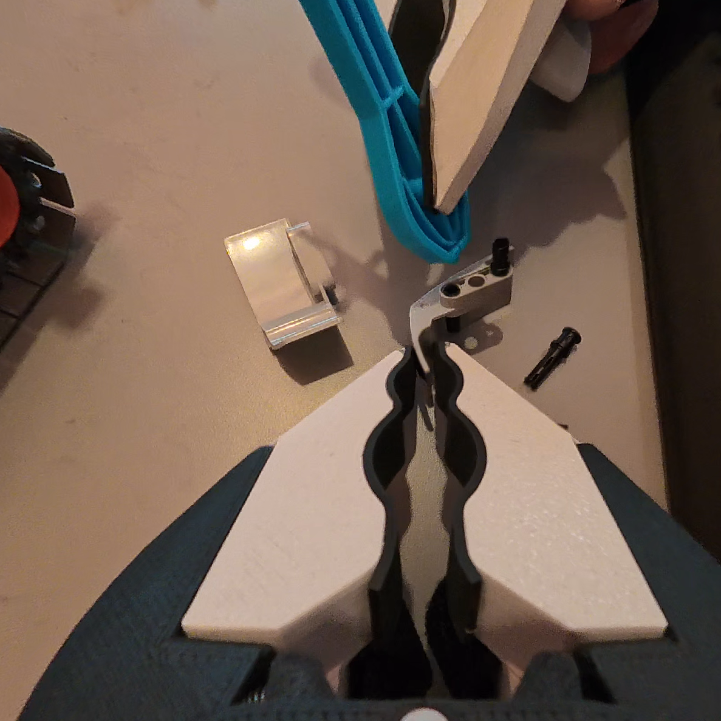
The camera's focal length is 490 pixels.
> Could you estimate how far pixel 469,307 is from the camera, in meters? Answer in a sentence.
It's 0.141 m away.
> How much more distant than pixel 387,170 is pixel 235,67, in meters? Answer in a sentence.
Pixel 235,67 is 0.096 m farther back.
> How far apart, point to point, are pixel 387,170 and pixel 235,67, in meters? Tell me briefly.
Somewhere around 0.130 m.
> Estimate the camera's range to pixel 296,278. Use meters. Tell me briefly.
Looks like 0.174 m.
